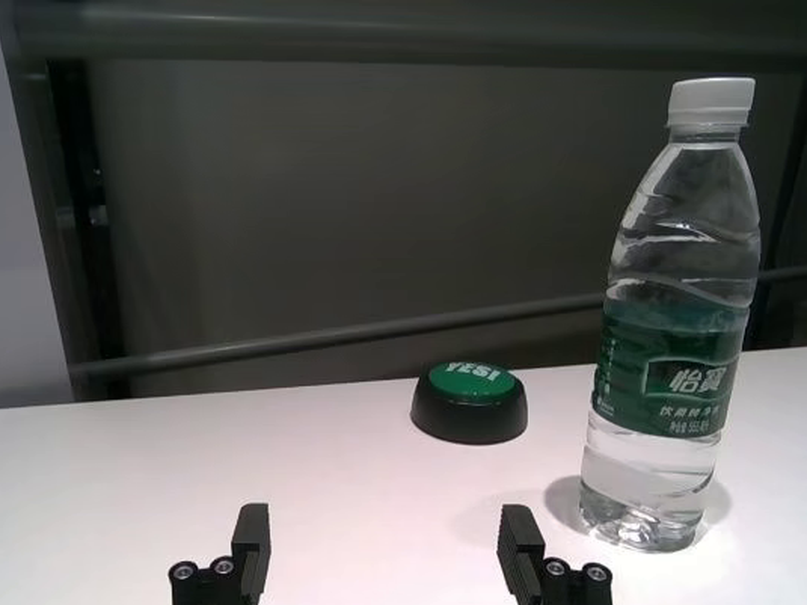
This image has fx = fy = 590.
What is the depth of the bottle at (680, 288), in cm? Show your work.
Actual size ≈ 22.1 cm
Edges: (637, 548), (715, 78)
Size in pixels = √((715 - 637)² + (548 - 78)²) = 476 px
Distance from the camera = focal length · actual size / size in pixels = 590 · 22.1 / 476 = 27.4 cm
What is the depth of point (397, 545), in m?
0.310
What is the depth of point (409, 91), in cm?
86.1
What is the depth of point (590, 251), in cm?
106.8
